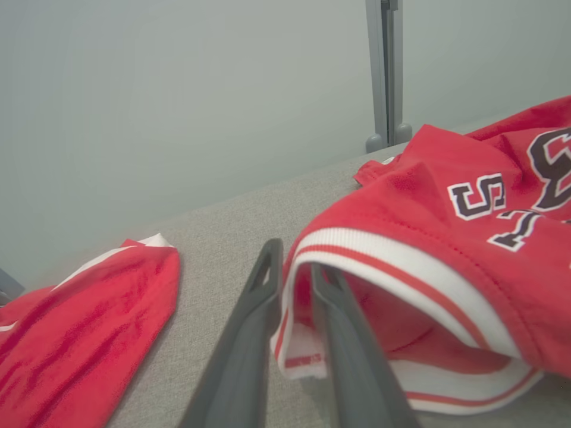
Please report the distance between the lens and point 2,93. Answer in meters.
Somewhere near 0.493 meters.

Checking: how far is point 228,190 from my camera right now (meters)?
It's about 0.672 meters away.

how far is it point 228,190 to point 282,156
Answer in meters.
~0.144 meters

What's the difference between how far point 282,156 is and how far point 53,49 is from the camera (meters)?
Roughly 0.175 meters.

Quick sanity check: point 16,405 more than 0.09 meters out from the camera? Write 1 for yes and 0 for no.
1

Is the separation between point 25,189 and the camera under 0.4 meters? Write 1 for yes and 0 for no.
0

